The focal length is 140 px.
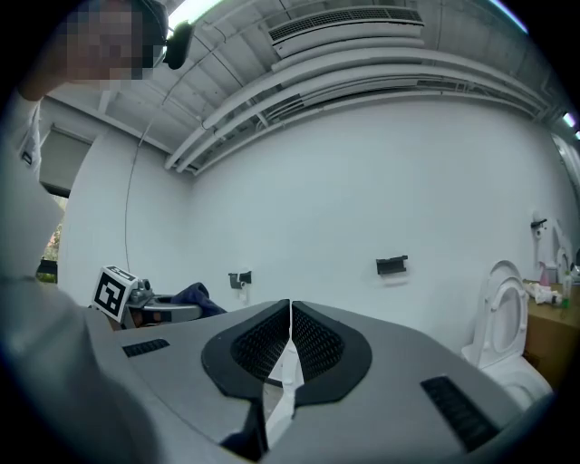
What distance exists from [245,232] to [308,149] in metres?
0.939

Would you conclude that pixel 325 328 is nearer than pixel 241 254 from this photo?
Yes

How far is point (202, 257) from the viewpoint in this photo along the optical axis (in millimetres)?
1418

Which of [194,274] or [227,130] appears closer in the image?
[227,130]

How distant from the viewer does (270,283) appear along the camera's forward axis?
1025mm

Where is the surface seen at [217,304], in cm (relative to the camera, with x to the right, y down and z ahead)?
(-75.4, 72.4, 122.5)

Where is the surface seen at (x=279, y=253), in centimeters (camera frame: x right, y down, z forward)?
(-8.8, 14.8, 103.4)

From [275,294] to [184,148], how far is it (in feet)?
6.108

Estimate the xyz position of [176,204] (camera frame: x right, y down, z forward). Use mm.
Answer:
(-1584, -409, 1543)

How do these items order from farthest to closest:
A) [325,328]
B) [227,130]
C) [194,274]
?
[194,274] > [227,130] > [325,328]

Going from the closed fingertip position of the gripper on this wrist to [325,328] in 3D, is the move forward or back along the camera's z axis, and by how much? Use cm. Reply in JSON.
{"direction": "back", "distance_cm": 3.7}

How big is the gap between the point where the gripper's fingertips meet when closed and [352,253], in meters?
0.830

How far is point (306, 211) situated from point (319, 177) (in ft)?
0.968

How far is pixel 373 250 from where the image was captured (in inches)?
30.65

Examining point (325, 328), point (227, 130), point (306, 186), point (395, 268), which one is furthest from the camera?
point (227, 130)

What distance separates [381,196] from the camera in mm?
805

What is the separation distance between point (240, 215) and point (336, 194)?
0.885 metres

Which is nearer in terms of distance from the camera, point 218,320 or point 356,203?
point 218,320

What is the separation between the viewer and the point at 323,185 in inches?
38.58

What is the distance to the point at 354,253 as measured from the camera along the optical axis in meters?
0.823

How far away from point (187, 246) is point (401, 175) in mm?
2417

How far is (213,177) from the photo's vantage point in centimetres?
160.0

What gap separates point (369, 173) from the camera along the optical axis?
2.812ft

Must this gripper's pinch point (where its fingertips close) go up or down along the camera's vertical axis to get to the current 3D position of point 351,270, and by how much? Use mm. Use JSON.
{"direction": "down", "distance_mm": 180}

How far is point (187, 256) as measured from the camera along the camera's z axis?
1.572 meters

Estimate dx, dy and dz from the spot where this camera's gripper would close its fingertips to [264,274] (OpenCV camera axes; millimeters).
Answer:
(-208, 269, 953)

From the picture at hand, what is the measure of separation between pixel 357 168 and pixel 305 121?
0.782 meters
